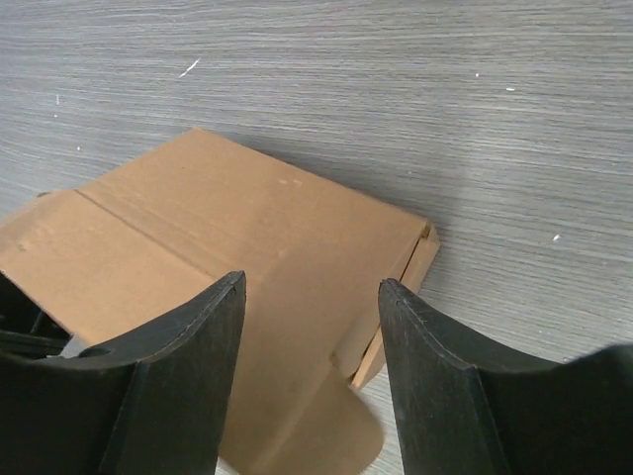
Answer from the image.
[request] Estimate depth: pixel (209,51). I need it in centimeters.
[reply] It's about 32.4 centimeters away.
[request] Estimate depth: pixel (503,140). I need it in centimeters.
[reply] It's about 22.8 centimeters away.
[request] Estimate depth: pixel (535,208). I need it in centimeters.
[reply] It's about 22.0 centimeters away.
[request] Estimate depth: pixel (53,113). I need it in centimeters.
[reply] It's about 41.4 centimeters away.
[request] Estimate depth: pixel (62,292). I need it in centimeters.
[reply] It's about 16.4 centimeters away.
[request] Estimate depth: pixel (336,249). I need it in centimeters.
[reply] It's about 18.3 centimeters away.
